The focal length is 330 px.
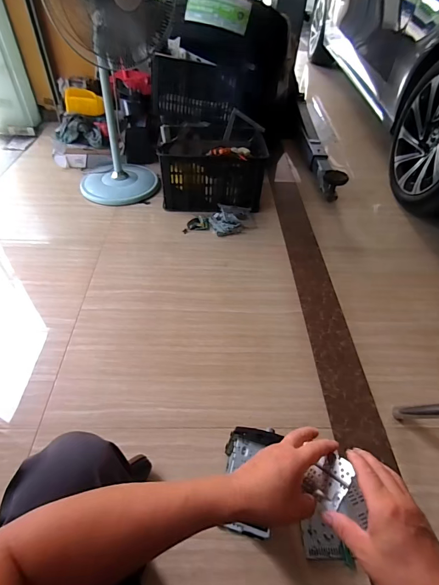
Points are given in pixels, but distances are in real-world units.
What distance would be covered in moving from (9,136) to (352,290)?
2476 mm

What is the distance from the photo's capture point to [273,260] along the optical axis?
55.34 inches

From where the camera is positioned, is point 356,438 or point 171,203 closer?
point 356,438

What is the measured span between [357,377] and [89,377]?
33.06 inches

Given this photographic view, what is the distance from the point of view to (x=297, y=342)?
1.120 m

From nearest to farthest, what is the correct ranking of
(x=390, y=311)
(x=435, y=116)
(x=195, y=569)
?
(x=195, y=569) → (x=390, y=311) → (x=435, y=116)

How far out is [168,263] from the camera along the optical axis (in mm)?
1359

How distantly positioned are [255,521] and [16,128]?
280.2 centimetres

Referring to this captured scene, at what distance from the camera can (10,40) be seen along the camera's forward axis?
6.645 feet

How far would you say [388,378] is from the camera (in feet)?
3.390

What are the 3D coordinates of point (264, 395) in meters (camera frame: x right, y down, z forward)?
(0.136, 0.312, 0.990)

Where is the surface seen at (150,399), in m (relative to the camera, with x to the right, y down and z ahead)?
(-0.204, 0.314, 0.959)

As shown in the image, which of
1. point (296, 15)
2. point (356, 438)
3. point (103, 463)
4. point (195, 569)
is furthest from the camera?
point (296, 15)

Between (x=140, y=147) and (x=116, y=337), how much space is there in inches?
54.99

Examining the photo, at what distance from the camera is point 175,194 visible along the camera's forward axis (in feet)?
5.246

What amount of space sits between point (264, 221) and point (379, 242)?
59.7 centimetres

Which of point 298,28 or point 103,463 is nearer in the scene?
point 103,463

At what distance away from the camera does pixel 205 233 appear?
1513 mm

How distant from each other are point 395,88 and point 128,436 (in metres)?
2.218

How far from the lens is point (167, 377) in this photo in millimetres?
1007

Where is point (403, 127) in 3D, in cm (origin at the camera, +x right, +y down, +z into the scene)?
(99.9, -89.8, 177.0)

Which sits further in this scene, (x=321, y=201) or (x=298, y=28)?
(x=298, y=28)

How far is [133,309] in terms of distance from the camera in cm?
117.4
